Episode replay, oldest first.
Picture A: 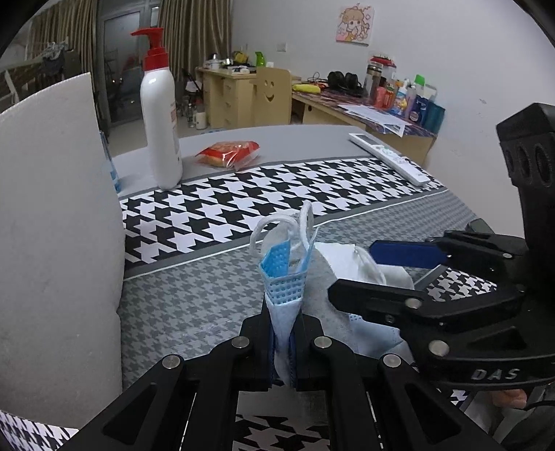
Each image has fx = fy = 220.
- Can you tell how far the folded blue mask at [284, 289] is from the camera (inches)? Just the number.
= 3.3
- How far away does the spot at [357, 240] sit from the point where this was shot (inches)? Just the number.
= 8.7
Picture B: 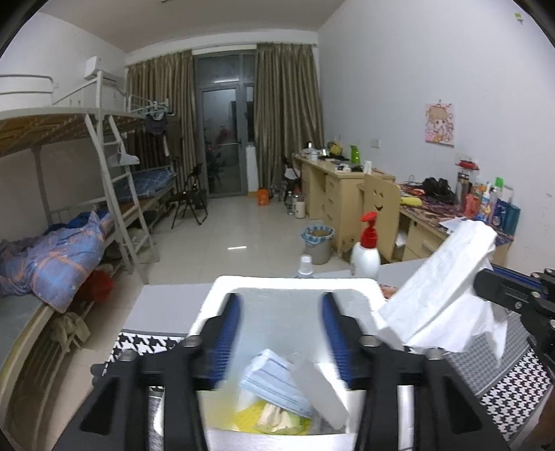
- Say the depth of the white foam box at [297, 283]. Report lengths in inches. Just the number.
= 8.9
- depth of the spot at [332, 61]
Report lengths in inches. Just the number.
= 103.3
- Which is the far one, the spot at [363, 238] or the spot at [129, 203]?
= spot at [129, 203]
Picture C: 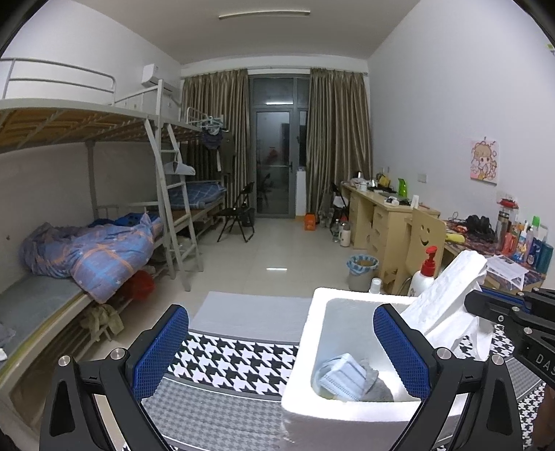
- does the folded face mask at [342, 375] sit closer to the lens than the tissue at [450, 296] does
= No
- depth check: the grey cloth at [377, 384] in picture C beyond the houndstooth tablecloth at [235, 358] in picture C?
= No
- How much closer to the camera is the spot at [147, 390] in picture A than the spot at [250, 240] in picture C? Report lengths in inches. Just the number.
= 117.5
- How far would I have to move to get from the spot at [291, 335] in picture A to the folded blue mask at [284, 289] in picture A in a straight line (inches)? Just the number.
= 0.8
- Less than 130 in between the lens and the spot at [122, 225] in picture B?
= Yes
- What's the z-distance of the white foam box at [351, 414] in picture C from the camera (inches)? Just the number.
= 4.4
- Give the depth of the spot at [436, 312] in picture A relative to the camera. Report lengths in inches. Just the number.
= 2.7
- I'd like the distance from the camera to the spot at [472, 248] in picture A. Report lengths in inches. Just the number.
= 4.1
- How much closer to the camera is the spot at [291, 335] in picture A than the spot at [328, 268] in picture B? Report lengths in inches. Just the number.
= 68.1
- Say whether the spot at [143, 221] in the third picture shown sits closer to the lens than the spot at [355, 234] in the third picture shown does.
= Yes
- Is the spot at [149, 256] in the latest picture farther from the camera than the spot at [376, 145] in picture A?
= Yes
